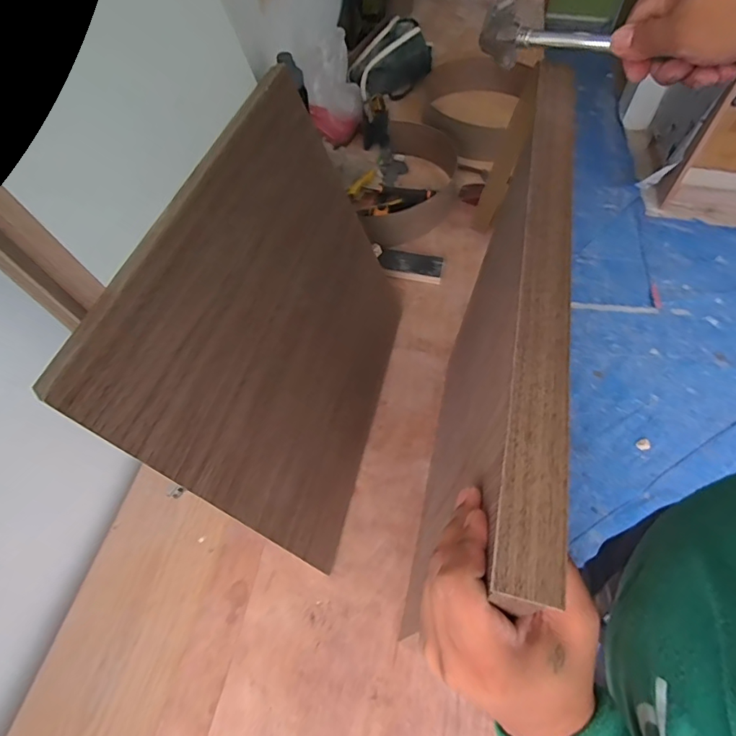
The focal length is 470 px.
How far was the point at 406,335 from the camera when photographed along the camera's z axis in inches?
32.88

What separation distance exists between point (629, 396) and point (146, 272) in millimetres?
1467

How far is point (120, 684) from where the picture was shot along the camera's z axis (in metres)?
0.558

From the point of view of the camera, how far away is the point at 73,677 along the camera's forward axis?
55.5 centimetres

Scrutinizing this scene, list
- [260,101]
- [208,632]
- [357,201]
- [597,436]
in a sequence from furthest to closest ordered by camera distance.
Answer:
[597,436]
[357,201]
[208,632]
[260,101]

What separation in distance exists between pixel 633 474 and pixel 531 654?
1287 millimetres

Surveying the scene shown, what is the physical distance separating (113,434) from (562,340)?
31.3 centimetres

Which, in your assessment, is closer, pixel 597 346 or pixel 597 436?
pixel 597 436

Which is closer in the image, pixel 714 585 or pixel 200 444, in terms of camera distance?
pixel 714 585

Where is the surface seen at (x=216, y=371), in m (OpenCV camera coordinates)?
(-0.144, 0.004, 0.445)

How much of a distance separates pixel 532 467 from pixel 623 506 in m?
1.256

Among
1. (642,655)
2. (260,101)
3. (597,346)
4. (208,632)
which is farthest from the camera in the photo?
(597,346)

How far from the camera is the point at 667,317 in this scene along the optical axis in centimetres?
160.0

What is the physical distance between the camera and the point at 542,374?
0.239 meters

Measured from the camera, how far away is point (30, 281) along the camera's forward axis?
14.58 inches

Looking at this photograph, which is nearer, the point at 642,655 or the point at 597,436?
the point at 642,655

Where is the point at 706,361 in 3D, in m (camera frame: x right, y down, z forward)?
(1.077, -0.020, 1.493)

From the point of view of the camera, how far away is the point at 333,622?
59.1cm

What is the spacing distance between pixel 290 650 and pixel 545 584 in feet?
1.627

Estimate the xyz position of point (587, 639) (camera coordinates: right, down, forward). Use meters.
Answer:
(0.108, 0.134, 0.230)

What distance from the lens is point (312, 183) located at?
0.578 metres

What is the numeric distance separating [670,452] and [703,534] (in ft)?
4.133

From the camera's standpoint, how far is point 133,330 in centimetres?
36.5
